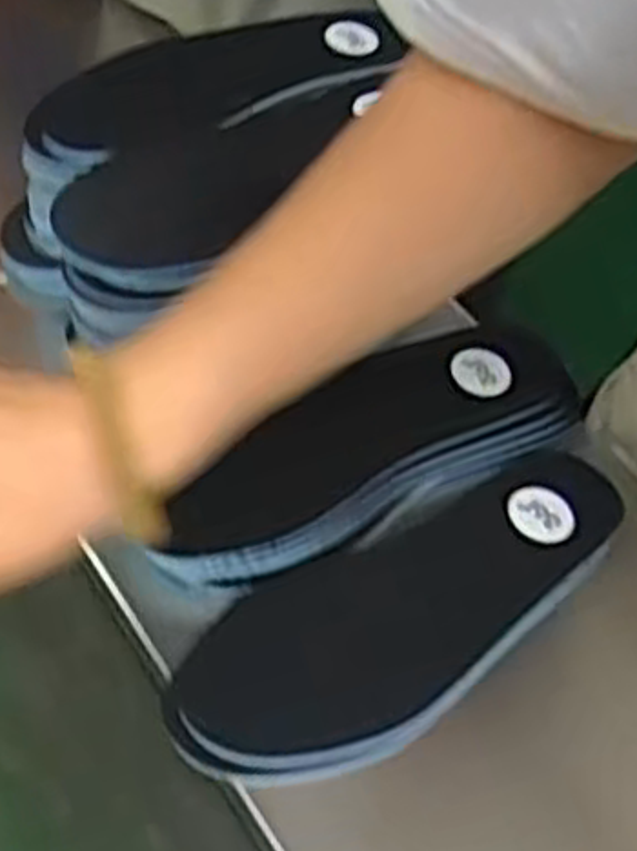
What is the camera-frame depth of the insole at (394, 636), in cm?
49.5
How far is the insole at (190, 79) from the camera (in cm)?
59.6
